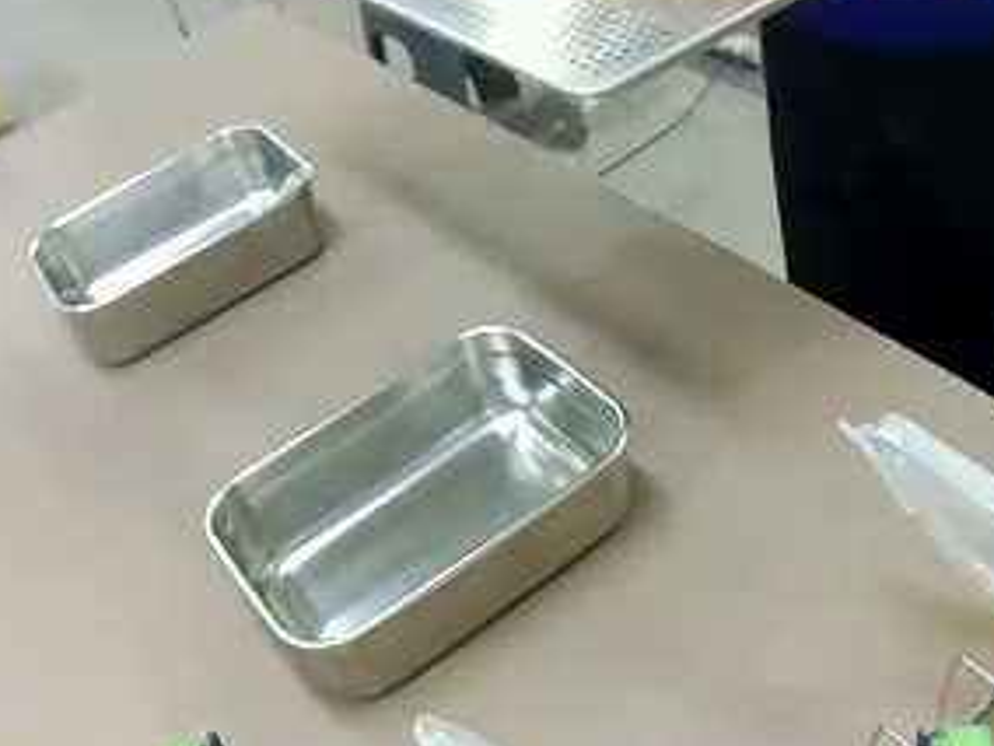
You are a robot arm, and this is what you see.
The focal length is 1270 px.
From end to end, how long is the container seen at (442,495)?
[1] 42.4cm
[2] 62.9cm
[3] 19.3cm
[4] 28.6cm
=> [3] 19.3cm
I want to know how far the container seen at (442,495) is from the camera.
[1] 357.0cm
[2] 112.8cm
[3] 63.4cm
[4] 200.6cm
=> [3] 63.4cm
